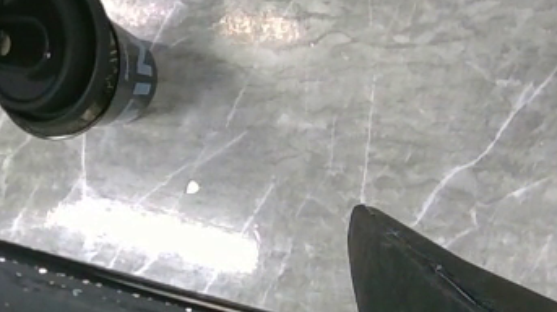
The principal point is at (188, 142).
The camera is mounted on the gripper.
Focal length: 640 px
Question: Please report the offset of the dark takeout cup from the fingertips as a signed x, y, z triple in cm along the camera axes x right, y down, z forward.
Answer: (-3.0, -5.9, 23.8)

